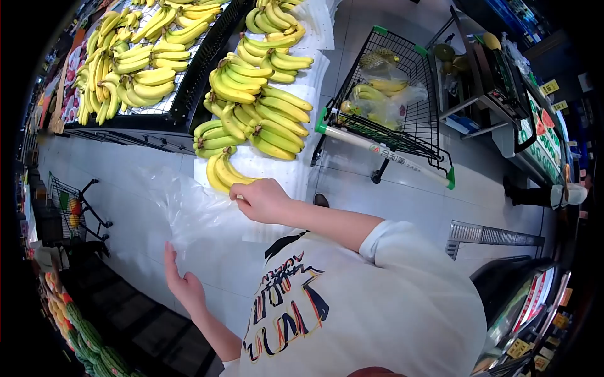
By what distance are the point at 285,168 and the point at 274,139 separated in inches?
4.92

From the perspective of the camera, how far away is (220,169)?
63.5 cm

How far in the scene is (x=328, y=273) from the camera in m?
0.291

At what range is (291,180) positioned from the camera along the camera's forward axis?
0.743 metres

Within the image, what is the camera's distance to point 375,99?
0.980 m

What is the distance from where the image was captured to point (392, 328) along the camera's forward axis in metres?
0.153

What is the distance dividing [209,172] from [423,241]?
5.965ft

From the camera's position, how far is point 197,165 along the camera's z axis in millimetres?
724

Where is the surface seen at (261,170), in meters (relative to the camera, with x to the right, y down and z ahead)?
(-0.203, -0.076, 0.746)

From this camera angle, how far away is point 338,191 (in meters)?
1.514

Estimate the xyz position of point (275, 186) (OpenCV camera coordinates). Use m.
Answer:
(-0.074, -0.006, 0.371)

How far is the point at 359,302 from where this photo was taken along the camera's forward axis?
0.666 feet

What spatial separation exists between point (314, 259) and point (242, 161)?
0.548 metres

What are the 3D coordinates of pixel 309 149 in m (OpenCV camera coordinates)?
(-0.016, -0.171, 0.799)

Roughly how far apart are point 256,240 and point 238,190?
16.30 inches

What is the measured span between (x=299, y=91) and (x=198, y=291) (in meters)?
0.800

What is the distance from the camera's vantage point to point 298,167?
2.475 ft
